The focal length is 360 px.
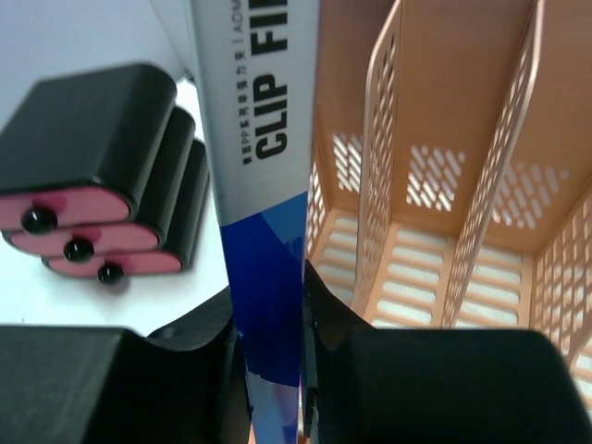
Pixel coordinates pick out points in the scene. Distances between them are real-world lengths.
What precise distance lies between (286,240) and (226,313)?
2.5cm

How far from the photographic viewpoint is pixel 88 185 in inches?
13.26

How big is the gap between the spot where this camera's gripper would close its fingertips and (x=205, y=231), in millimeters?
375

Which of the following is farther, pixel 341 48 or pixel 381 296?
pixel 381 296

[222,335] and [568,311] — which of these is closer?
[222,335]

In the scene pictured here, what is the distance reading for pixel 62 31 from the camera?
61.2 centimetres

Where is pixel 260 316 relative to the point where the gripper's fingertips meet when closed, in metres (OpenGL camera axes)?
(-0.003, -0.006, 0.058)

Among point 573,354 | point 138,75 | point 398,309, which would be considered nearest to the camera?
point 573,354

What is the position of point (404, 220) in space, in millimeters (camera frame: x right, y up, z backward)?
(132, 8, -442)

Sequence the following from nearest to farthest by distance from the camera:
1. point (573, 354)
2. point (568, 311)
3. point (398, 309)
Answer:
point (573, 354)
point (568, 311)
point (398, 309)

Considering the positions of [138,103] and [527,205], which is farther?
[138,103]

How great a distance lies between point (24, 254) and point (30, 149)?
251mm

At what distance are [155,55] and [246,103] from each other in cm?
81.5

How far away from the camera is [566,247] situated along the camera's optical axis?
0.32 metres

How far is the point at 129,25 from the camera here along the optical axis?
2.236ft

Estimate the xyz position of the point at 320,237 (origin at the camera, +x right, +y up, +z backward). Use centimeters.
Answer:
(3.1, -1.2, -45.8)

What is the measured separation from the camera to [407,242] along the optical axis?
434 millimetres

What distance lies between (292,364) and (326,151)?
31.1 cm

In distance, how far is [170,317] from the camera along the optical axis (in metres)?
0.44

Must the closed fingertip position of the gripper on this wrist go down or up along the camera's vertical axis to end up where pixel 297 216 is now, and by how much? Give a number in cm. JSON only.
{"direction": "up", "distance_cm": 1.9}

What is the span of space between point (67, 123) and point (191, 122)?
6.03 inches

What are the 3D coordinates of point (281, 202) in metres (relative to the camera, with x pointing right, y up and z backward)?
(-0.003, 0.005, -0.075)

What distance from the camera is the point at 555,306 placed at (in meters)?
0.31

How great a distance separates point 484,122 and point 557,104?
49 mm

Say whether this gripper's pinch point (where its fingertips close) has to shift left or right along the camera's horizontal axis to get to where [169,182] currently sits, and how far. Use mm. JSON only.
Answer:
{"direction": "left", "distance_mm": 144}

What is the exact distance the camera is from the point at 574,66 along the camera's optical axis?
0.744ft

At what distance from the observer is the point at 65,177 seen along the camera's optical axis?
13.46 inches
